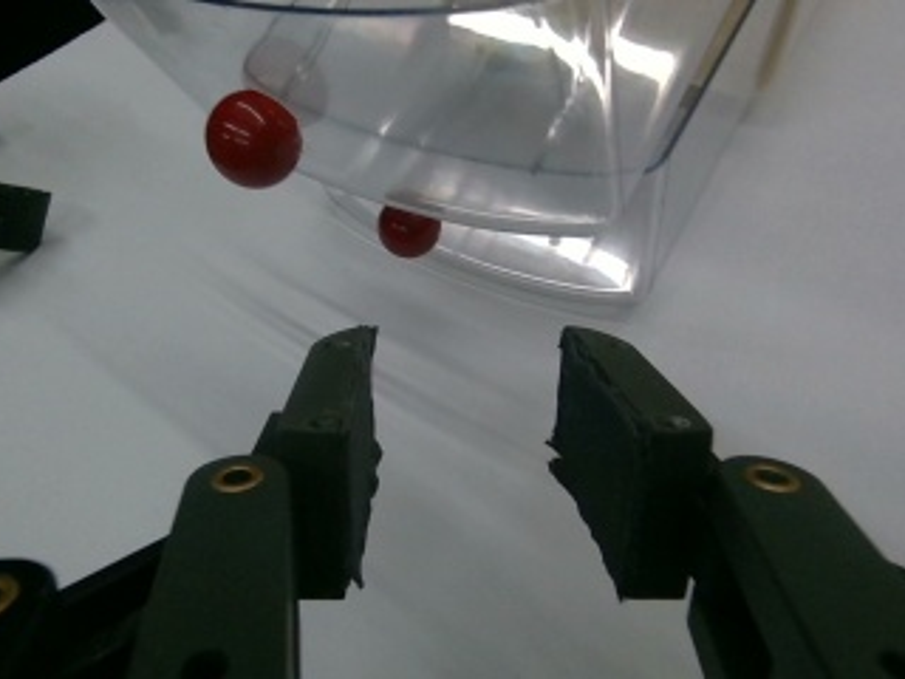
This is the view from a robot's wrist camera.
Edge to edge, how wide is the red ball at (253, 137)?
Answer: 1.6 cm
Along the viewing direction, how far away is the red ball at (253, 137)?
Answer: 10.9 cm
